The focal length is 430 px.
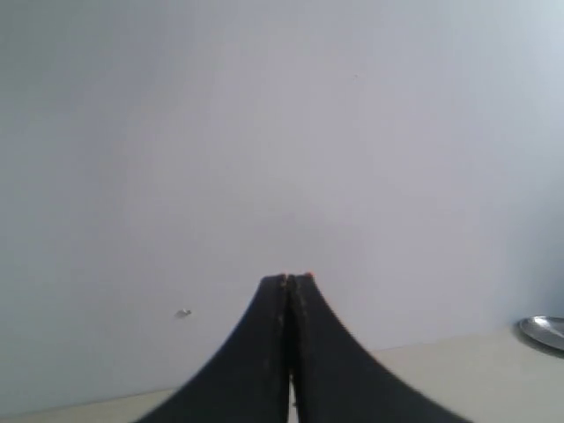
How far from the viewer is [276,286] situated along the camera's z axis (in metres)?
0.11

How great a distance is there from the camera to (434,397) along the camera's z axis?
0.72 metres

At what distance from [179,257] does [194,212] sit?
0.247 feet

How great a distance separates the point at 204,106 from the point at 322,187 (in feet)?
0.80

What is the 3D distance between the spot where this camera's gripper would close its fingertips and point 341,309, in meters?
0.74

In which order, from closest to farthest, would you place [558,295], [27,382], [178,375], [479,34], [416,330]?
[27,382]
[178,375]
[479,34]
[416,330]
[558,295]

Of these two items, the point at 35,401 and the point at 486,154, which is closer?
the point at 35,401

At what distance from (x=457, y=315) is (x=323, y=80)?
1.941 ft

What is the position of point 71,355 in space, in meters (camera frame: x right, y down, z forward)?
(-0.311, 0.244, 0.652)

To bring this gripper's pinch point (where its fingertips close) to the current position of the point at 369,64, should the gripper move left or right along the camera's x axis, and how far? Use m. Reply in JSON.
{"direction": "right", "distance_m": 0.151}

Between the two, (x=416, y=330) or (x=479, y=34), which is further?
(x=416, y=330)

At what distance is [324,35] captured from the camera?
0.71 metres

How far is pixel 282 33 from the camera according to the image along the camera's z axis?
2.236 feet

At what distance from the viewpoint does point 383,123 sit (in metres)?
0.78

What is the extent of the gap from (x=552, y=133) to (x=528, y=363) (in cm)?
48.1

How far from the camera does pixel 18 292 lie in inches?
24.12

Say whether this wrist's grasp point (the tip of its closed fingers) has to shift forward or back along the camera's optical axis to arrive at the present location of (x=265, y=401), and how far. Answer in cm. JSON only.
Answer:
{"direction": "back", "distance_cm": 5.6}

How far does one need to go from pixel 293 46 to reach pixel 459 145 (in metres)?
0.40

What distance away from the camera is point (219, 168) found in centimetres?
68.5

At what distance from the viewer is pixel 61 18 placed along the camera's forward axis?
1.876 feet

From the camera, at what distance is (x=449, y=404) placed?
0.70m

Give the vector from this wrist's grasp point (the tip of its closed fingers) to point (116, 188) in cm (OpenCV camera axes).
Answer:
(-24.1, -3.7, 51.6)

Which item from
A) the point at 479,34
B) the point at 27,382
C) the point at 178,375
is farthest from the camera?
the point at 479,34

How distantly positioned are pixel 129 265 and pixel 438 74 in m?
0.63

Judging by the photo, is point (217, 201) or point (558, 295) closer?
point (217, 201)

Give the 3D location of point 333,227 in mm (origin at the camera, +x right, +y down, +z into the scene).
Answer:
(95, 65, 783)

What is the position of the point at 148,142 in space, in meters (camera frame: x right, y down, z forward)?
(-0.194, -0.073, 0.640)
